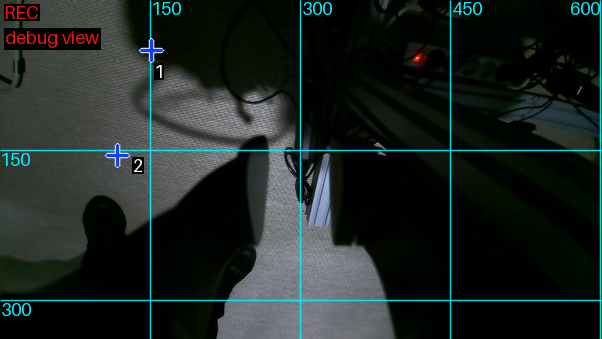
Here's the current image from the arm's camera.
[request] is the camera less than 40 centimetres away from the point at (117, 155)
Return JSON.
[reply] {"estimate": false}
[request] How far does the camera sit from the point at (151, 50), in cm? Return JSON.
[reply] {"estimate_cm": 54.7}
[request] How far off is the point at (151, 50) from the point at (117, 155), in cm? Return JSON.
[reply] {"estimate_cm": 28.9}
